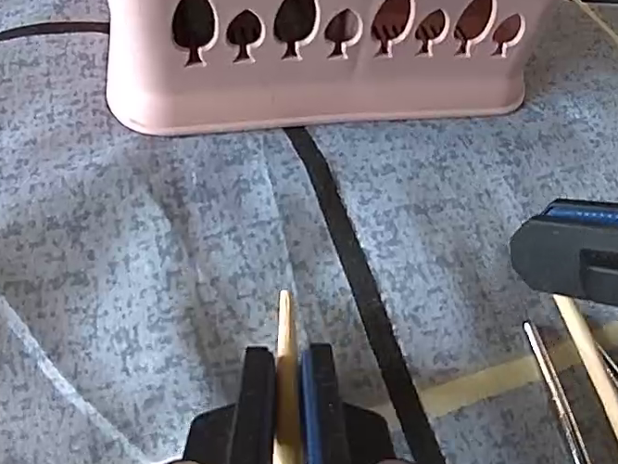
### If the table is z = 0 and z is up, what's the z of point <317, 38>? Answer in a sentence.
It's 2.5cm up.

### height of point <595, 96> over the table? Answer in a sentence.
It's 0.0cm up.

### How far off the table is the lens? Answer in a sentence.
The camera is at 12.6cm.

